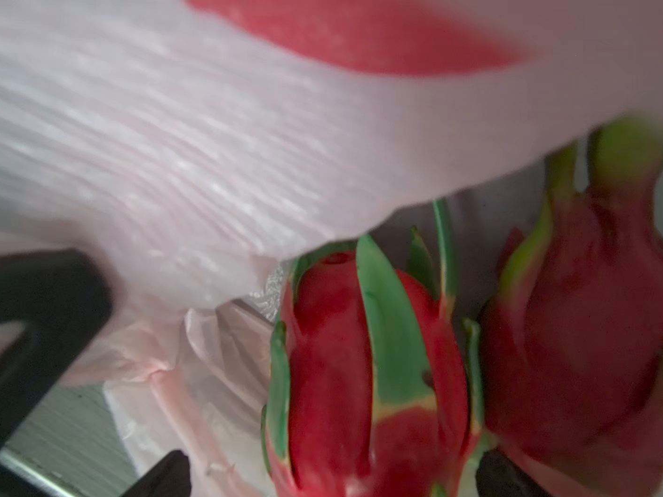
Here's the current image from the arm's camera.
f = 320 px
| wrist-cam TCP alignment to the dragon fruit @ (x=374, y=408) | right 1 cm, then up 2 cm |
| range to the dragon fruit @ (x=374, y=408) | 9 cm |
